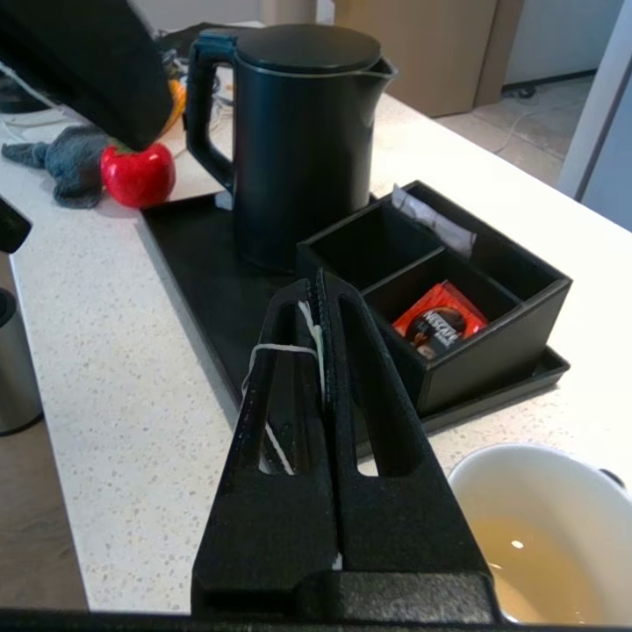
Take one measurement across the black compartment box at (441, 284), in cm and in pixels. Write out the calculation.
Physical size: about 18.4 cm
Opposite edges: (373, 204), (523, 379)
Size in the image = sqrt((523 - 373)^2 + (379 - 204)^2) = 230 px
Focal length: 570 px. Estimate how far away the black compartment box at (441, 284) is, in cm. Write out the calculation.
Depth = focal length * physical size / size in the image = 570 * 18.4 / 230 = 45.6 cm
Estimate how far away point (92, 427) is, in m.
0.393
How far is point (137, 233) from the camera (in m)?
0.598
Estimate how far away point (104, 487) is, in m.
0.357
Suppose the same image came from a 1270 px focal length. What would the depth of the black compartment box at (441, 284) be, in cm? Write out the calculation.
Depth = focal length * physical size / size in the image = 1270 * 18.4 / 230 = 101.6 cm
